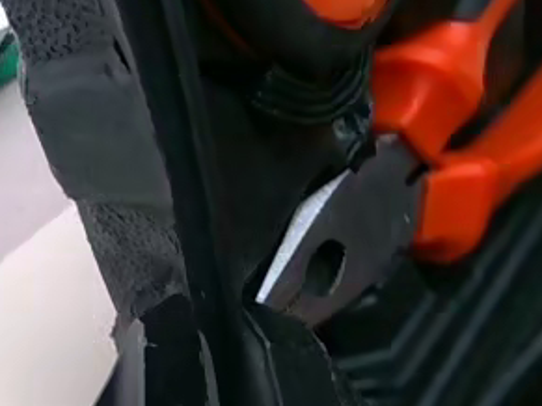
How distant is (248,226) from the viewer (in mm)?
109

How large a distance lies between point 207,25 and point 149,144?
0.72 inches

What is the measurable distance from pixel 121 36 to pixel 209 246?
1.04 inches

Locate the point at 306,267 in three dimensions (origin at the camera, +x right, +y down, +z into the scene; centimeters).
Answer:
(0.5, 1.0, 11.8)

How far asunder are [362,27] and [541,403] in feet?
0.235

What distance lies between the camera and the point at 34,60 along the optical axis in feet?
0.311

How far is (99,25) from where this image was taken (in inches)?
3.39

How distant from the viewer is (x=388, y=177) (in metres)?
0.133

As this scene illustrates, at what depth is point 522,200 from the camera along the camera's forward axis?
0.170 m

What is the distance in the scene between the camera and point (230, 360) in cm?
8.8

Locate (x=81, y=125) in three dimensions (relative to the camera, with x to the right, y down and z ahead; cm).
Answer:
(-2.5, -1.0, 9.5)

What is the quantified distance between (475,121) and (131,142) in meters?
0.097

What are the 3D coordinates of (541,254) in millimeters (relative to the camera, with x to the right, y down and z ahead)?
(54, 11, 159)

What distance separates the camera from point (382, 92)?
0.473 ft

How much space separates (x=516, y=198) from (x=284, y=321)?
9.7 cm

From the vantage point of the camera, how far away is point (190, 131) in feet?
0.286

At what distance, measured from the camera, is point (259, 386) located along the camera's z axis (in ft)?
0.243

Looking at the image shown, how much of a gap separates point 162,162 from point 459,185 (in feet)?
0.244
